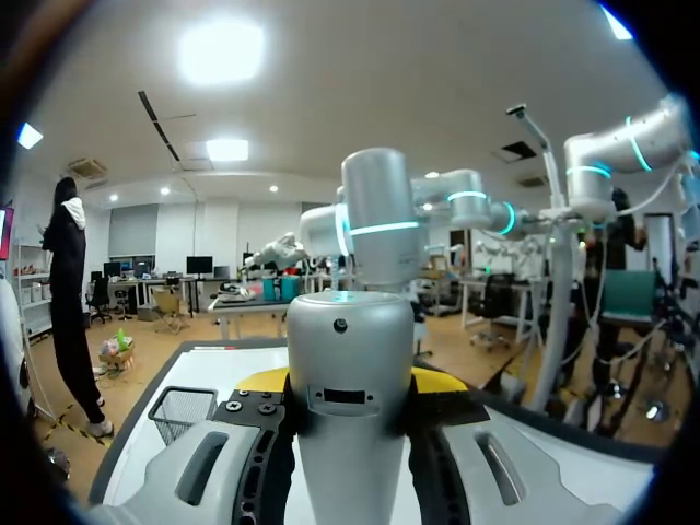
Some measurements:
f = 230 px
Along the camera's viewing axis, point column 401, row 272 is 1 ft out.
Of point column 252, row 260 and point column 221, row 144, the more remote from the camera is point column 221, row 144.
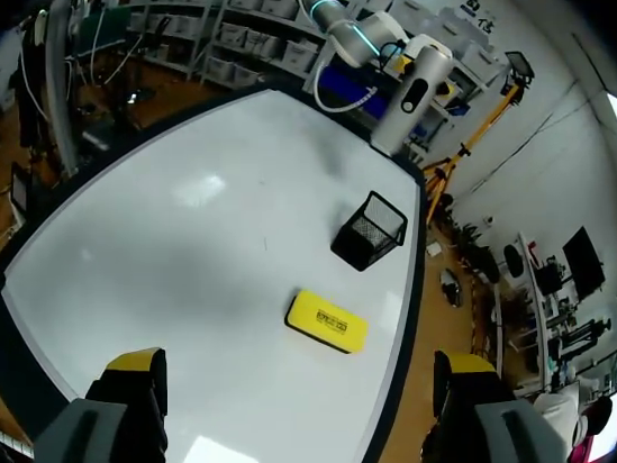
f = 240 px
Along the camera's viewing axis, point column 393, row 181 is 2 ft out.
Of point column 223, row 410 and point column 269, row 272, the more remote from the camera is point column 269, row 272.
